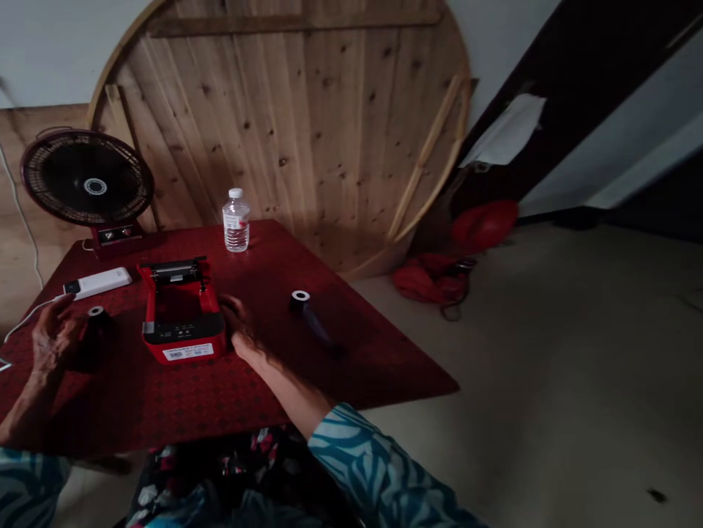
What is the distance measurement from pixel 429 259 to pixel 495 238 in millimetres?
1158

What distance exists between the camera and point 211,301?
1.155 ft

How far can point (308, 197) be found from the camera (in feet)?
3.56

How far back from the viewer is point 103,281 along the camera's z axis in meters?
0.35

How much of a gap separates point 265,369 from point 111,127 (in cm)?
92.3

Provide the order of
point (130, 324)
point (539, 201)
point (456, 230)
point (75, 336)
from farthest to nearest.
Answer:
point (539, 201) → point (456, 230) → point (130, 324) → point (75, 336)

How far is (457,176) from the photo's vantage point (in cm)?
190.3

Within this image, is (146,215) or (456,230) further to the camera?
(456,230)

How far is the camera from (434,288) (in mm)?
1743

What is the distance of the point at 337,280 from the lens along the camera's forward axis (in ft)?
2.03

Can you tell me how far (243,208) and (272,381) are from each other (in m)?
0.47

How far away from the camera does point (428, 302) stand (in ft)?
5.80

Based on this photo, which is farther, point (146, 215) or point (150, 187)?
point (146, 215)

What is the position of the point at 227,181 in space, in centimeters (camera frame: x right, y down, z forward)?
(-40.5, -41.7, 80.1)

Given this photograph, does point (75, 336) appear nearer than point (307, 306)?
Yes

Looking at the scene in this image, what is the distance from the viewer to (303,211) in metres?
1.11

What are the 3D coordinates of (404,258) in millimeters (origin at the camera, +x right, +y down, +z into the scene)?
(290, -50, 1929)

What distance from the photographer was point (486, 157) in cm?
181.8

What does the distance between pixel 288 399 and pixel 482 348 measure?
1.50 metres

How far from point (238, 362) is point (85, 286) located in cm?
40.7

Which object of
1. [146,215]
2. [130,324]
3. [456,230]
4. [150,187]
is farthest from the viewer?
[456,230]

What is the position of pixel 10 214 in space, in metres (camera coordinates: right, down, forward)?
(-1.007, -0.223, 0.337)

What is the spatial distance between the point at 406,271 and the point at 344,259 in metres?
0.41
